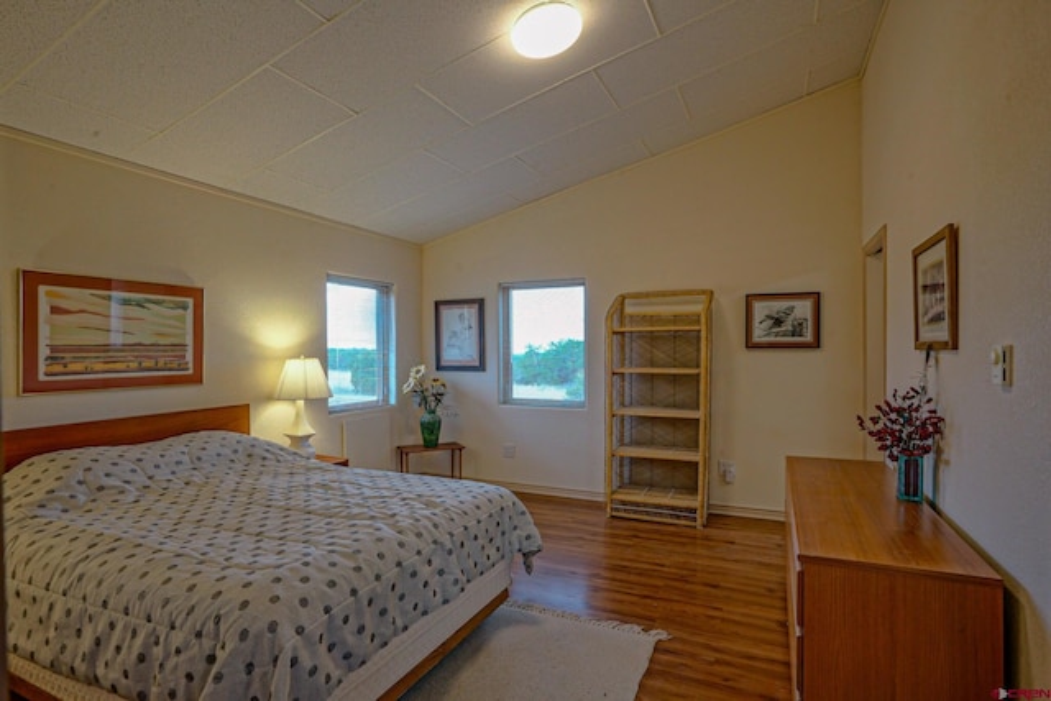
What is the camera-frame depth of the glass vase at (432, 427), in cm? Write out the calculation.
Opposite edges: (430, 410), (430, 448)
Physical span across the line of sight ≈ 31.5 cm
Apparent span = 448 - 410 = 38 px
Focal length ≈ 580 px
Depth = focal length · physical span / apparent span = 580 · 31.5 / 38 = 480.8 cm
